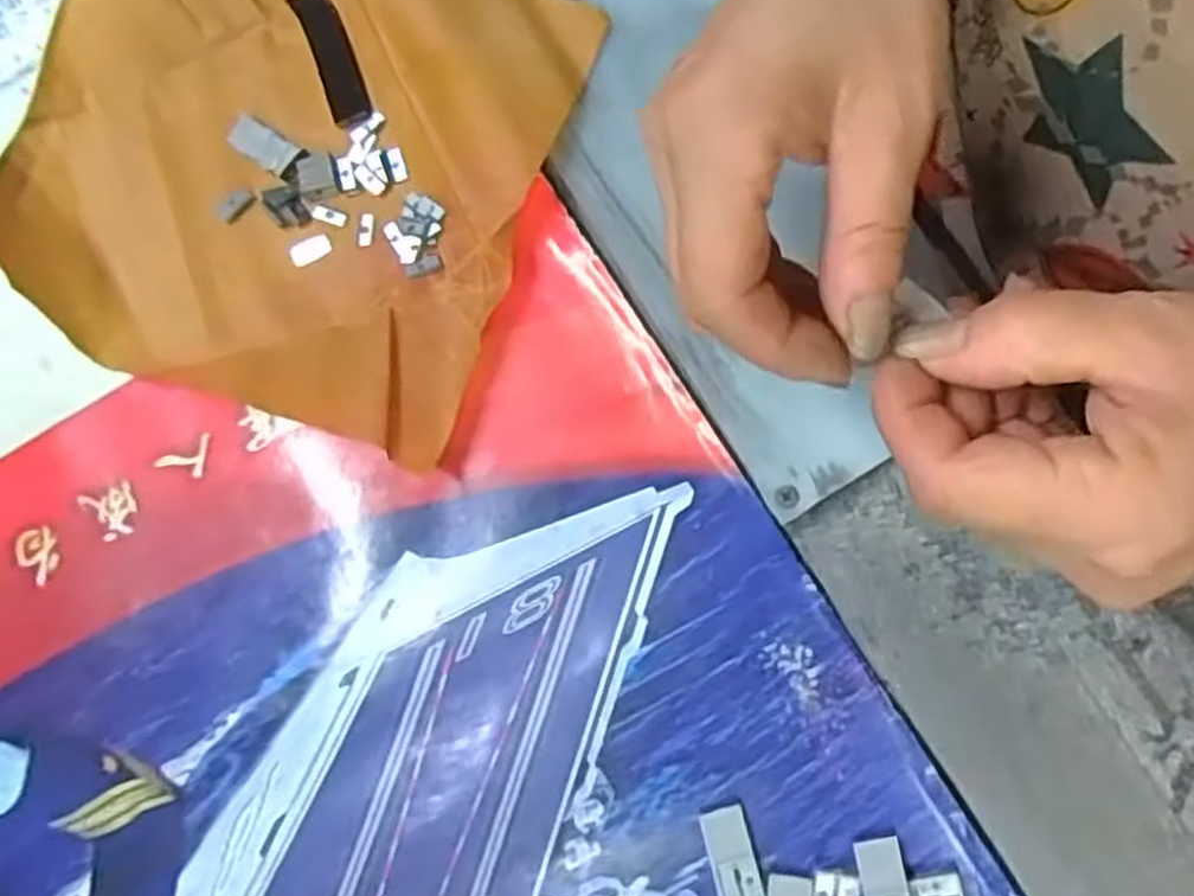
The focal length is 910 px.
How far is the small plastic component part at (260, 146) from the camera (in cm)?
32.8
